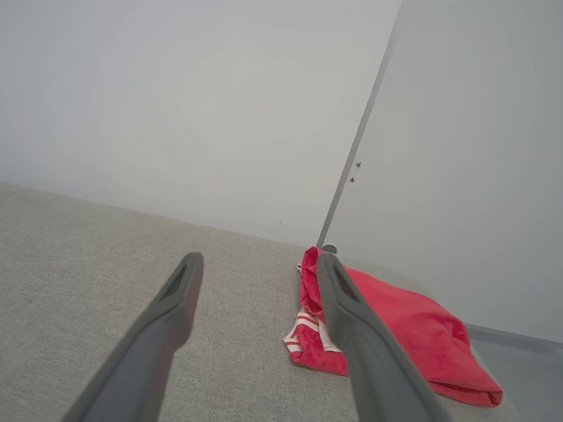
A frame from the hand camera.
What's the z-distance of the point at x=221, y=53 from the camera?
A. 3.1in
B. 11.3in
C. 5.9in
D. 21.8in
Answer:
D
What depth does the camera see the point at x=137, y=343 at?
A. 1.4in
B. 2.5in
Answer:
B
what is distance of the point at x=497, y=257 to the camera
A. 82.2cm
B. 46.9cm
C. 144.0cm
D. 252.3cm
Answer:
A
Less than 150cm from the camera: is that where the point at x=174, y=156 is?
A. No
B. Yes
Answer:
B
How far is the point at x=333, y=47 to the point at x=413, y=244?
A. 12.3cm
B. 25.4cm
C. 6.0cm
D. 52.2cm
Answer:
D
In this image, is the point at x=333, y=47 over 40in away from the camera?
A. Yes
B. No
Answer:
B
